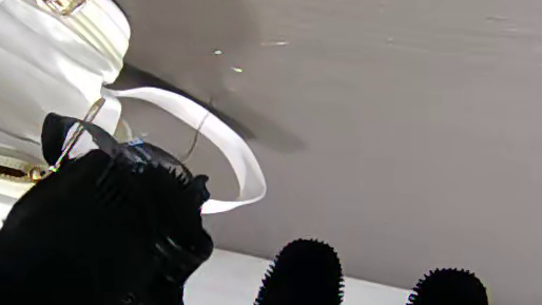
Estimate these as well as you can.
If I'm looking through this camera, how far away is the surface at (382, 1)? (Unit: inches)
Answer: Looks like 7.5in.
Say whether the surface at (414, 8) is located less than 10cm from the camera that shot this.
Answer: no
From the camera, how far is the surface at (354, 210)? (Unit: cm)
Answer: That's 38.6cm.
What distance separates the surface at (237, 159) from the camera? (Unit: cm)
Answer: Depth: 30.6cm.
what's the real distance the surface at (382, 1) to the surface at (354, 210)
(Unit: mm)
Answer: 215mm or so.
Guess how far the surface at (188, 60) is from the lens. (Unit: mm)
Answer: Roughly 252mm from the viewpoint.
